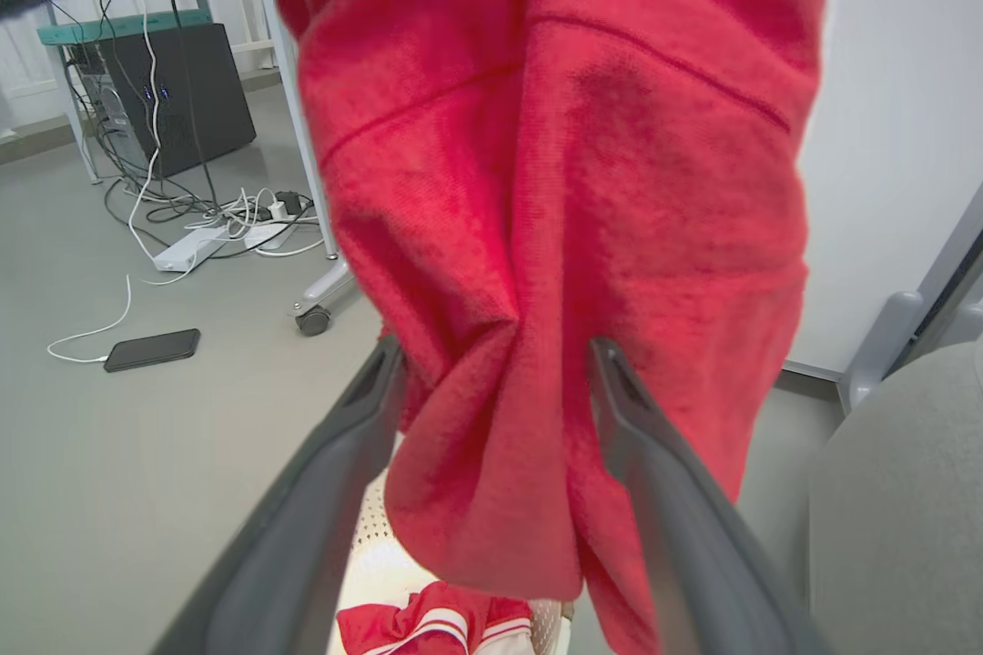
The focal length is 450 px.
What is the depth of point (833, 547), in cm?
38.4
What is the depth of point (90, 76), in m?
1.312
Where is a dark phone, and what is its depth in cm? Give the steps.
Location: (150, 347)
Endpoints: (107, 359), (198, 341)
Size in pixels = √((198 - 107)² + (359 - 341)²) = 93 px
True size ≈ 17.0 cm
Distance = focal length × true size / size in pixels = 450 × 17.0 / 93 = 82.3 cm
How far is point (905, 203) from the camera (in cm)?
51.9
